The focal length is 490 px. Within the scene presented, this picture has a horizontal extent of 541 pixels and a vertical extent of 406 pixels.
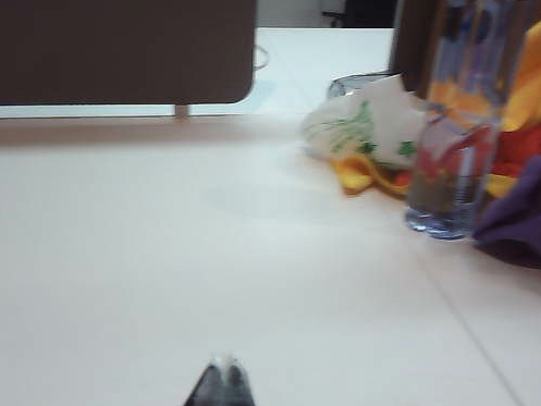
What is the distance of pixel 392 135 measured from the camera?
499 mm

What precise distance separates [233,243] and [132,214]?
108 mm

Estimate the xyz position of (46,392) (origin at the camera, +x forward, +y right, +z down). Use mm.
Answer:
(295, -131, 111)

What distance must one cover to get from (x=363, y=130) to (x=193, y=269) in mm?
249

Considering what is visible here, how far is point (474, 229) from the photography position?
1.487 ft

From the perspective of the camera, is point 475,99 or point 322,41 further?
point 322,41

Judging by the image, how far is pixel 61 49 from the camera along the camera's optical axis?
0.635 meters

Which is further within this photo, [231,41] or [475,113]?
[231,41]

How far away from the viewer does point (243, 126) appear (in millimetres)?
685

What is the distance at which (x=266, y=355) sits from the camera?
12.87 inches

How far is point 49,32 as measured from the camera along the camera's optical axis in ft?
2.034

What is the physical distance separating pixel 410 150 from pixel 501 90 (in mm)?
111

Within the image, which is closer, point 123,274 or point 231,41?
point 123,274

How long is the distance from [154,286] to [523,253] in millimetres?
310

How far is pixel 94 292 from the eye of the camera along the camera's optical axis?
374mm

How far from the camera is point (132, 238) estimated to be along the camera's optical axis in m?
0.437

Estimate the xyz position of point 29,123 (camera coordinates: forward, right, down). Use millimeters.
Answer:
(666, -324, -107)

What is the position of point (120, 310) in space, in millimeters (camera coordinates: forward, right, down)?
(357, -107, 77)

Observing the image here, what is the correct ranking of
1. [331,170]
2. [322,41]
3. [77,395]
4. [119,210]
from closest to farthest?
1. [77,395]
2. [119,210]
3. [331,170]
4. [322,41]

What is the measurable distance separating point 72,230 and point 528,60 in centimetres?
44.9

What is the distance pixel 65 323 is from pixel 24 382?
0.050 metres

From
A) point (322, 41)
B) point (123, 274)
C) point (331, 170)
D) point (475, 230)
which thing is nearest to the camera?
point (123, 274)

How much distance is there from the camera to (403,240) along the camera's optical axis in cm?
45.0
